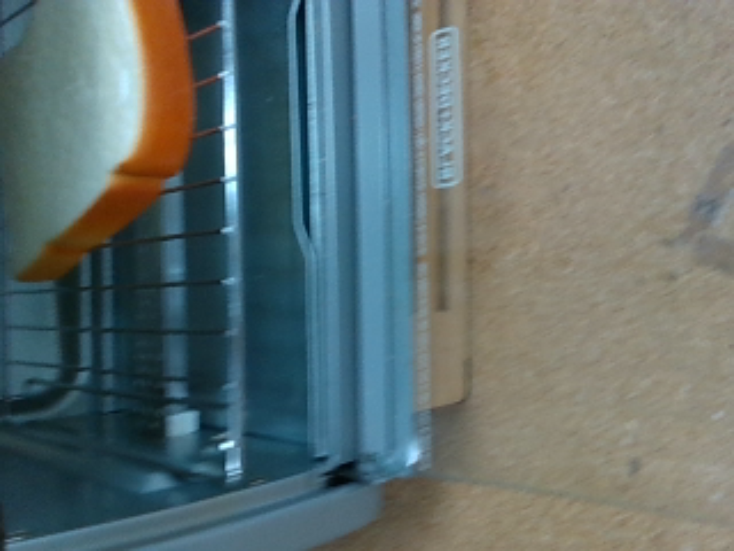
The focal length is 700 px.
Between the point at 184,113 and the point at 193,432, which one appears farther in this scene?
the point at 193,432

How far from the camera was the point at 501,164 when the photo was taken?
0.33 meters

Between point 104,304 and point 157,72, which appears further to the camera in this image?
point 104,304

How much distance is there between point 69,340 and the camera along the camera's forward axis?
428 millimetres

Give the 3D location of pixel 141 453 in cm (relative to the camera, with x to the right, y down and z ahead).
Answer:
(-10.1, 7.6, 30.1)

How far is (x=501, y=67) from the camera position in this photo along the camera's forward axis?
0.33 m

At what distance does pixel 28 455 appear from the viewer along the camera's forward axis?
1.048 feet

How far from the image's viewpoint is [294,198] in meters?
0.29

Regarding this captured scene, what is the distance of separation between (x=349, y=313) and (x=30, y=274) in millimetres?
151

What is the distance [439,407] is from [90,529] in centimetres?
18.0

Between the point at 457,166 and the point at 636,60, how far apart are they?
0.09 metres

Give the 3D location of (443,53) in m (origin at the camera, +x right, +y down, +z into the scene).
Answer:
(0.026, -0.090, 0.287)

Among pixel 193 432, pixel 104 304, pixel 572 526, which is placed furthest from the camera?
pixel 104 304

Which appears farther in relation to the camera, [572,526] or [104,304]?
[104,304]

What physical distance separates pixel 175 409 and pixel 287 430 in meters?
0.07

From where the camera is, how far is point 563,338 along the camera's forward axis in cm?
30.7

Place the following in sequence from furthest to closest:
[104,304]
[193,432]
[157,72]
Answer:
[104,304]
[193,432]
[157,72]

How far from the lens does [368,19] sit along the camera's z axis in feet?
0.94

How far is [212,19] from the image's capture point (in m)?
0.26

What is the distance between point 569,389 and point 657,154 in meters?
0.10

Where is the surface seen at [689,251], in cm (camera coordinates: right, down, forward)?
(11.9, -0.9, 27.2)

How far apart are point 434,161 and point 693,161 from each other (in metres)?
0.10

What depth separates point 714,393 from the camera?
266 mm
